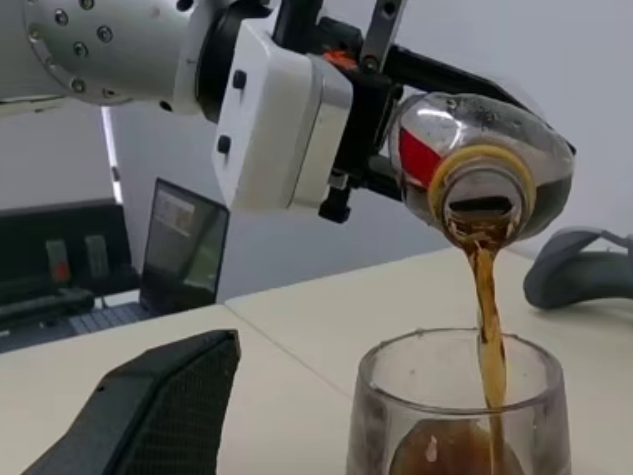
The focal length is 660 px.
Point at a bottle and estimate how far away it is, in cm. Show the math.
Position in the image: (470, 154)
Opposite edges: (395, 169), (572, 169)
Span in pixels = 572 - 395 = 177 px
Actual span ≈ 5.6 cm
Distance from the camera = focal length · actual span / span in pixels = 660 · 5.6 / 177 = 20.9 cm
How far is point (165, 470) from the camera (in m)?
0.07
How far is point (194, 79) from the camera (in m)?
0.24
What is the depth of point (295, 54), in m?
0.17
